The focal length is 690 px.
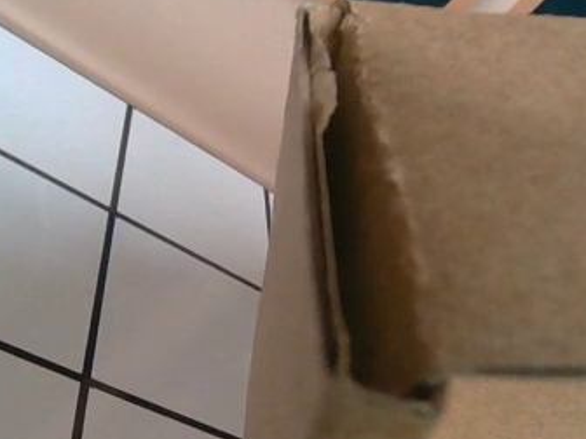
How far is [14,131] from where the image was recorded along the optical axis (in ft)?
1.03

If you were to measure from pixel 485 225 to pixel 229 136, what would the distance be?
40.2cm

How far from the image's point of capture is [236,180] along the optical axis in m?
0.43

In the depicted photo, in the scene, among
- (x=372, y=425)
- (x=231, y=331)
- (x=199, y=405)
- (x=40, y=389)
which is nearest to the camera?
(x=372, y=425)

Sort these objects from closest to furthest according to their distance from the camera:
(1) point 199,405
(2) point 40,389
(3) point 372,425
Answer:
(3) point 372,425 < (2) point 40,389 < (1) point 199,405

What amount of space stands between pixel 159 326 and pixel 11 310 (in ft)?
0.22

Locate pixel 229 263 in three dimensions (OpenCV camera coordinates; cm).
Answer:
(-3.3, 2.3, 36.0)

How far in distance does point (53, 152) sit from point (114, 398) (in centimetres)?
13.2

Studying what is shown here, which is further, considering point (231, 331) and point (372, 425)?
point (231, 331)

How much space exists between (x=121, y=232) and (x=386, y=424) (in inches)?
11.32

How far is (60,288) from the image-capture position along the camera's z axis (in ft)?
0.88

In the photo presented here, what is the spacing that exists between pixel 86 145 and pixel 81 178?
0.092 ft

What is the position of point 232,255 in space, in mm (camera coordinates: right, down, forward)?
(-32, 19, 367)

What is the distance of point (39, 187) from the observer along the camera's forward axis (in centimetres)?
29.9

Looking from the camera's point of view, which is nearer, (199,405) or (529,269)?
(529,269)

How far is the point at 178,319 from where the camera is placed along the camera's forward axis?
0.996 feet

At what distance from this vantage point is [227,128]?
1.468 ft

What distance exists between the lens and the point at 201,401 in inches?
10.95

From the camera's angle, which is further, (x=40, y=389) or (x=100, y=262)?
(x=100, y=262)

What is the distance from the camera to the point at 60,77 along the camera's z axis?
369 millimetres

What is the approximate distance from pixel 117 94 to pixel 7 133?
9.9 centimetres

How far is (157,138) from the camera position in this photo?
1.297ft

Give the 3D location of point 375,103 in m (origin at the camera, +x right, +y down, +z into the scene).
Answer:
(0.008, -0.011, 0.066)
